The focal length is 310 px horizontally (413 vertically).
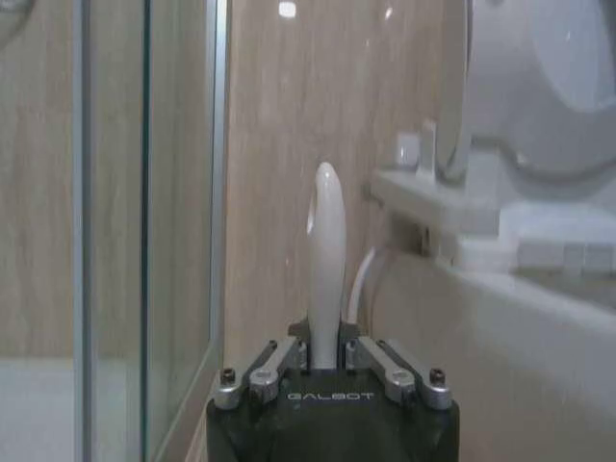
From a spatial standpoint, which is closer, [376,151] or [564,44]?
[564,44]

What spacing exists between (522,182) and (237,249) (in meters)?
0.561

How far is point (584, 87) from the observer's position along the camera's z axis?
0.466m

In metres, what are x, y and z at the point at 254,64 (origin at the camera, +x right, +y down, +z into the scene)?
(-0.128, -0.304, 0.735)

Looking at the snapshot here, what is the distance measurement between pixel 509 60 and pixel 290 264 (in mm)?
505

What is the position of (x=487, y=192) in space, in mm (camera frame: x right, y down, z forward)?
(272, -49, 473)

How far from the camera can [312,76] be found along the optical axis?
0.745 meters

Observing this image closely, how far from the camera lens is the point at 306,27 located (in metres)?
0.746

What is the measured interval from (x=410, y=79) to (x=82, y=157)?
0.700 meters

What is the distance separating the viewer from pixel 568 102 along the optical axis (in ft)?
1.483

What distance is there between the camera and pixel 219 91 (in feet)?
2.358

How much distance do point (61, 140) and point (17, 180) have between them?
115 millimetres

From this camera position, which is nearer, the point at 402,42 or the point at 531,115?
the point at 531,115

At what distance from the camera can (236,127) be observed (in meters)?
0.730

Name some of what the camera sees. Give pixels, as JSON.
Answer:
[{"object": "toilet brush", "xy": [324, 261]}]

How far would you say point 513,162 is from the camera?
47.7cm

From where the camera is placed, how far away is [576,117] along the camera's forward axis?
455 millimetres
